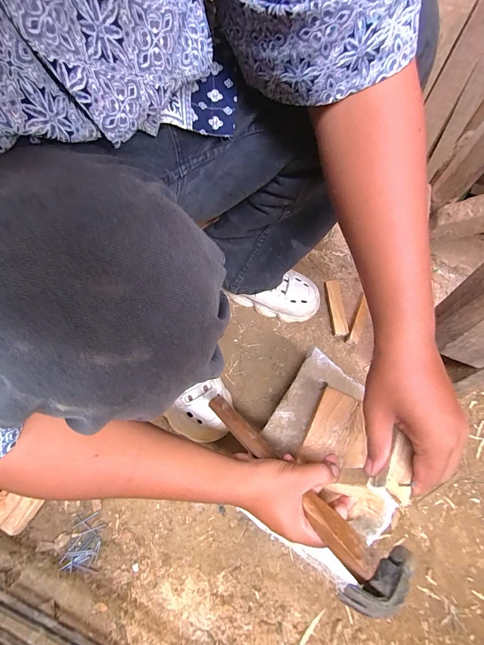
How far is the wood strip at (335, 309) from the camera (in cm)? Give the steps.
Edges: (331, 280), (342, 338)
Physical size across the line of sight ≈ 11.8 cm
Size in the image = √((342 − 331)² + (338 − 280)²) = 59 px
Focal length ≈ 300 px
Distance = focal length × physical size ÷ size in the image = 300 × 11.8 ÷ 59 = 60.0 cm
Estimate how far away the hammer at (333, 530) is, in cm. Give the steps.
Edges: (209, 406), (412, 571)
Physical size across the line of sight ≈ 30.2 cm
Size in the image = √((412 − 209)² + (571 − 406)²) = 262 px
Distance = focal length × physical size ÷ size in the image = 300 × 30.2 ÷ 262 = 34.6 cm
